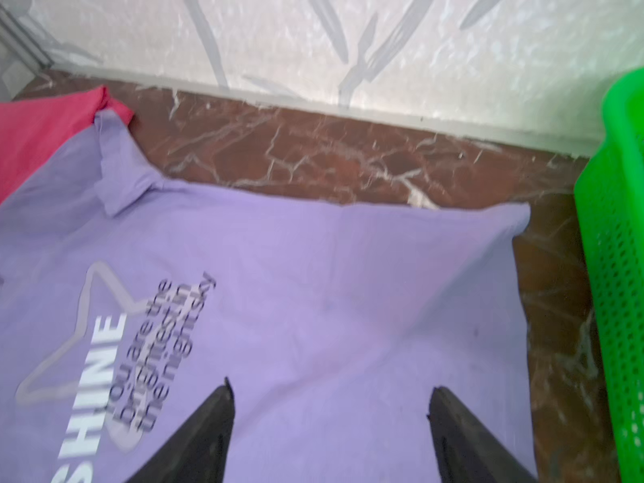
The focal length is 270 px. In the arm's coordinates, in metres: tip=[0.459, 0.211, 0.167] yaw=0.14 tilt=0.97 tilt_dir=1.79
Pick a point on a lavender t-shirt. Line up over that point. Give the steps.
Lavender t-shirt: pixel (141, 285)
Spot straight below the gripper: (346, 398)
Error right in the image ≈ -0.216 m
Error up in the image ≈ 0.100 m
Image right, in the arm's axes = (cos(yaw), sin(yaw)) = (cos(0.14), sin(0.14)) = (0.990, 0.140)
Image up, in the arm's axes = (-sin(yaw), cos(yaw)) = (-0.140, 0.990)
Move = error right × image right + error up × image up = -0.216 × (0.990, 0.140) + 0.100 × (-0.140, 0.990) = (-0.228, 0.069) m
Target = tip + move = (0.459, 0.211) + (-0.228, 0.069) = (0.231, 0.280) m
Length of the move = √((-0.228)² + 0.069²) = 0.238 m
Lined up before the move (within 0.02 m)? 0.238 ≥ 0.02, so no
